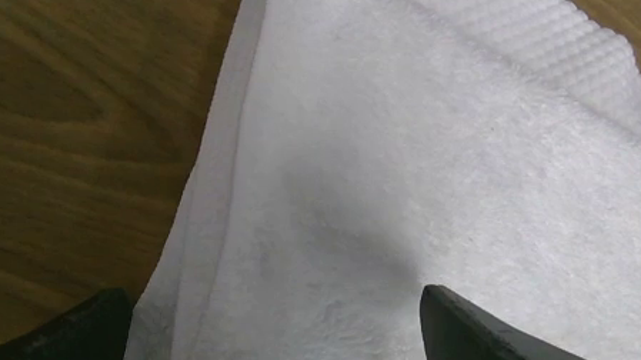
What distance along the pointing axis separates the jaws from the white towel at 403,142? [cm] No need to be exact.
3
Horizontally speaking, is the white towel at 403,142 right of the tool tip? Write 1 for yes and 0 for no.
1
